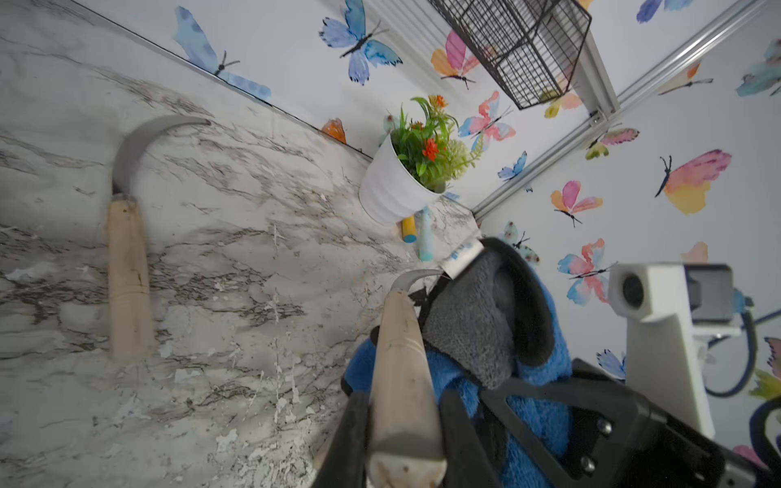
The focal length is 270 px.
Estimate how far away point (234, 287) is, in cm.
27.8
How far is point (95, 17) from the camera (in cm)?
32.8
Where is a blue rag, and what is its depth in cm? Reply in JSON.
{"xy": [546, 415], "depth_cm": 14.6}
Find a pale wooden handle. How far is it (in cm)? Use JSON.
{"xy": [134, 343], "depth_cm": 19.3}
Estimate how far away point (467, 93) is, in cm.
54.9
